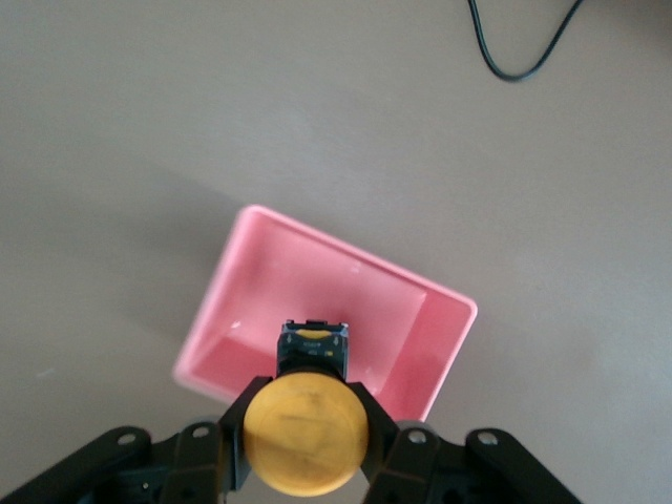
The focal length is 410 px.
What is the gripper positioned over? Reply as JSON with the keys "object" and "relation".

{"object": "pink tray", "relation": "under the gripper"}

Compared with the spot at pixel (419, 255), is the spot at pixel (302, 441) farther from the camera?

Nope

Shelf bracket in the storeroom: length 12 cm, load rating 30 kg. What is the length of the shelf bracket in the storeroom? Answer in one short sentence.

The shelf bracket is 12 cm long.

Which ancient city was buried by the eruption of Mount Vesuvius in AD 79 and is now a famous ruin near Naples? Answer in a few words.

Pompeii

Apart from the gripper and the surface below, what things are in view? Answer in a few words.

A pink tray and a dark cable

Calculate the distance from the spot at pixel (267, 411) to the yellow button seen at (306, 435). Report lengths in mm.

About 14mm

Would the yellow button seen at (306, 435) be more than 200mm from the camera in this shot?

Nope

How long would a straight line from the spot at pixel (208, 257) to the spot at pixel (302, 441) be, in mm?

About 193mm

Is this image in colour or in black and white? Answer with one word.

Colour

